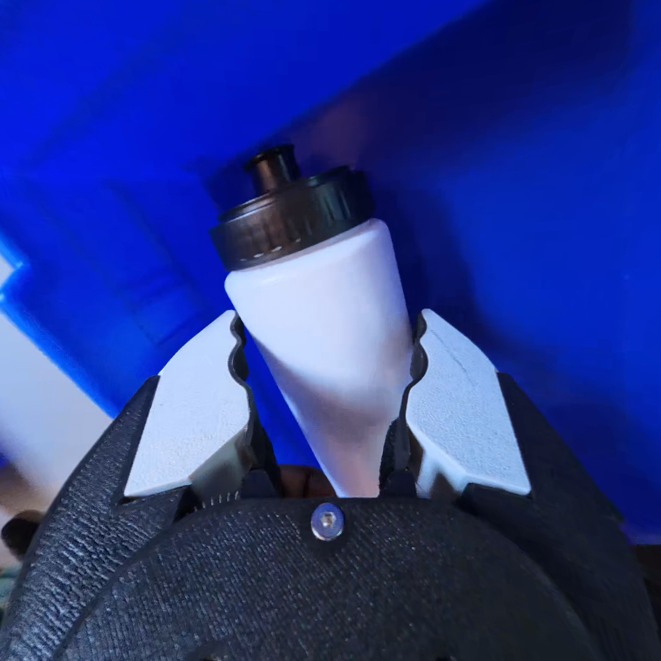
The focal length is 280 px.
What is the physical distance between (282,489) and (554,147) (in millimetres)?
208

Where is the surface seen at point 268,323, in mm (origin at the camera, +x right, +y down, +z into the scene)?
(-22, -2, 101)

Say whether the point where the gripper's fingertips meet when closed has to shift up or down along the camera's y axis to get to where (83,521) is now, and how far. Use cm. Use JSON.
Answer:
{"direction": "down", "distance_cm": 4.6}

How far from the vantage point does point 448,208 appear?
13.5cm

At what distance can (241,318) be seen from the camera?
0.118m

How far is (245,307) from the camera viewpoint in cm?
10.3

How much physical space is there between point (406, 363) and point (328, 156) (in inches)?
4.06

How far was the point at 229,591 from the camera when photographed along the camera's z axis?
0.042 meters

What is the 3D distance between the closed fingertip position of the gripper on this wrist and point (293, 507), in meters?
0.102

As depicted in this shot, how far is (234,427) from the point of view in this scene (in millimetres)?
70

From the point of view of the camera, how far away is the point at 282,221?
85 millimetres

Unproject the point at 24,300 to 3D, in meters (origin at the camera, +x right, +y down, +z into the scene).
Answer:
(-0.084, -0.008, 0.076)

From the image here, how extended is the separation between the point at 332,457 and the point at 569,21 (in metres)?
0.196

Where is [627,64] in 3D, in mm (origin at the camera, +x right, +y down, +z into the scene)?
(110, -99, 103)

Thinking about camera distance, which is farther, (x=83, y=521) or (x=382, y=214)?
(x=382, y=214)

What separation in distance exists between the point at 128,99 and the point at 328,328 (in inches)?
3.37

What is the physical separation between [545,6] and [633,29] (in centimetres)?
3.2

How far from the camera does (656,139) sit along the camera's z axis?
10.9 centimetres

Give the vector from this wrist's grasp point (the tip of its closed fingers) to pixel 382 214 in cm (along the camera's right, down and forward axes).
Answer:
(2.7, -4.9, -0.3)

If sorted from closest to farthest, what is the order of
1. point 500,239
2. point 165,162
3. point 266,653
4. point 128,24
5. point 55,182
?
point 266,653
point 128,24
point 55,182
point 165,162
point 500,239

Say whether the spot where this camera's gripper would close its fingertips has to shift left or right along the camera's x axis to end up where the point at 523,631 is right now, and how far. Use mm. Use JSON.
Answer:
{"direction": "right", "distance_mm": 27}

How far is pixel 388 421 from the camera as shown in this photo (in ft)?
0.406

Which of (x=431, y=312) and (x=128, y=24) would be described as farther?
(x=431, y=312)

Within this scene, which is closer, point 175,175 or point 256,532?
point 256,532

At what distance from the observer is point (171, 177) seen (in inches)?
5.02

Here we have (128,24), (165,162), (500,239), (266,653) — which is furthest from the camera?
(500,239)

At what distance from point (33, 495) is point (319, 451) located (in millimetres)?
387
